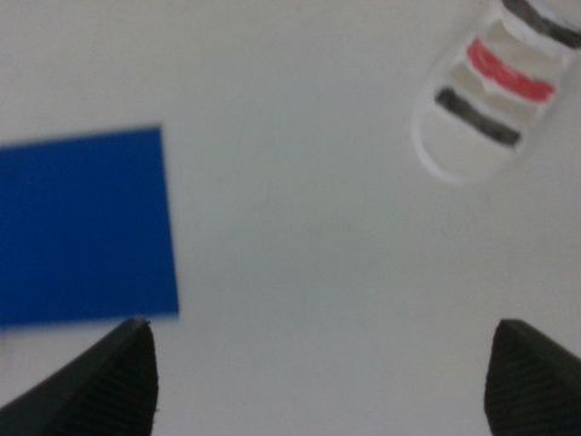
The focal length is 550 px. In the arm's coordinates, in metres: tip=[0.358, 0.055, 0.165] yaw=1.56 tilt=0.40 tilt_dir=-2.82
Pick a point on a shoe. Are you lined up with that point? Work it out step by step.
Shoe: at (502, 78)
Spot straight below the gripper: (346, 291)
Gap right in the picture ~ 0.066 m
Gap up in the picture ~ 0.094 m
Picture right, in the arm's axes = (cos(yaw), sin(yaw)) = (cos(1.56), sin(1.56)) = (0.011, 1.000)
Picture up, in the arm's axes = (-sin(yaw), cos(yaw)) = (-1.000, 0.011)
Move = gap right * picture right + gap up * picture up = 0.066 * (0.011, 1.000) + 0.094 * (-1.000, 0.011) = (-0.093, 0.067) m
Goal = tip + move = (0.358, 0.055) + (-0.093, 0.067) = (0.265, 0.122) m
Length of the move = sqrt((-0.093)**2 + 0.067**2) = 0.115 m
Lined up (within 0.02 m)? 0.115 >= 0.02, so no
